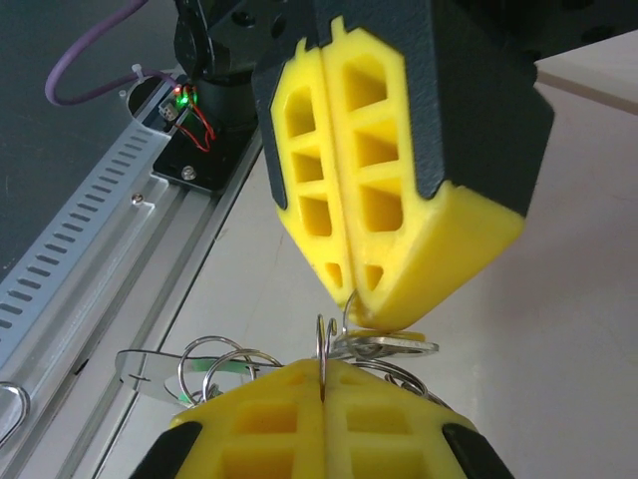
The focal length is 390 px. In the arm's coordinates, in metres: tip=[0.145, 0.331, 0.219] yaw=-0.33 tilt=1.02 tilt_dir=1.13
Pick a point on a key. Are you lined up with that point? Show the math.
Key: pixel (391, 345)
Going straight down, the gripper lands at: (263, 439)
Gap right in the picture ≈ 0.015 m
Gap up in the picture ≈ 0.007 m
Picture right, in the arm's axes = (cos(yaw), sin(yaw)) = (cos(-0.33), sin(-0.33)) = (0.946, -0.324)
Picture up, in the arm's axes = (-sin(yaw), cos(yaw)) = (0.324, 0.946)
Move = gap right × picture right + gap up × picture up = 0.015 × (0.946, -0.324) + 0.007 × (0.324, 0.946) = (0.016, 0.002) m
Goal = tip + move = (0.145, 0.331) + (0.016, 0.002) = (0.161, 0.333) m
Distance to move = √(0.016² + 0.002²) = 0.016 m
Lined up (within 0.02 m)? 0.016 < 0.02, so yes
